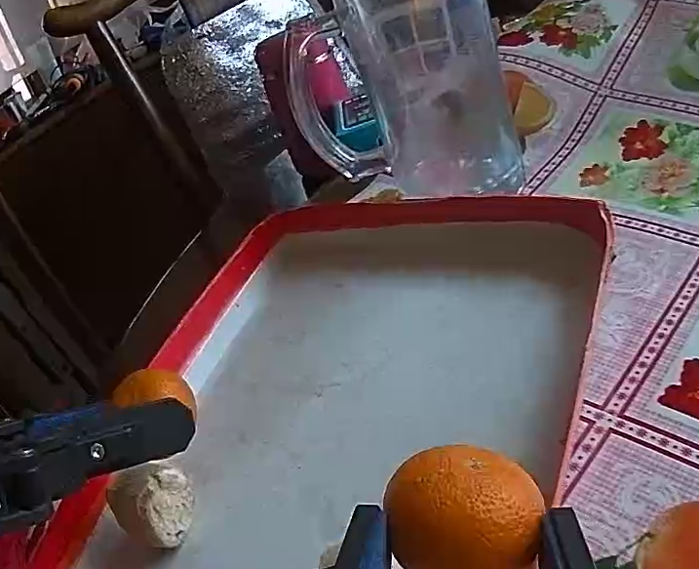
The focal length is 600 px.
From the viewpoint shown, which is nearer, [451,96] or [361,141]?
[451,96]

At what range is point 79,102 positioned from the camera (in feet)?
3.488

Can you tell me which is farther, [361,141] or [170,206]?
[170,206]

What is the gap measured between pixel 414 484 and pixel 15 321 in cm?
123.1

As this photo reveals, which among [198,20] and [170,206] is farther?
[170,206]

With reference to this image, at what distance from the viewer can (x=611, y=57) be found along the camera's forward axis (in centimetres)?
39.5

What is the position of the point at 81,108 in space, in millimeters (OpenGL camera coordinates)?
(-533, 352, -1063)

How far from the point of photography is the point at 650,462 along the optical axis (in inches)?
7.39

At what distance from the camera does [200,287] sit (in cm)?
47.1

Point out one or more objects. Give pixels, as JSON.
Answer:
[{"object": "red tray", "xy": [548, 468]}]

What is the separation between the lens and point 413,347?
0.276 m

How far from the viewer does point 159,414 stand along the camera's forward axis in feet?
0.628

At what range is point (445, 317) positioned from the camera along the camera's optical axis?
0.283m

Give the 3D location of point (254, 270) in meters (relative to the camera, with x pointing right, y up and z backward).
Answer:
(-0.057, 0.009, -0.358)

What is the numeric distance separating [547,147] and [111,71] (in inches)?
21.17

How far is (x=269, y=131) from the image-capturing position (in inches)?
30.16

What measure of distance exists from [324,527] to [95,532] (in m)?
0.118

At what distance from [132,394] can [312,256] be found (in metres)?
0.168
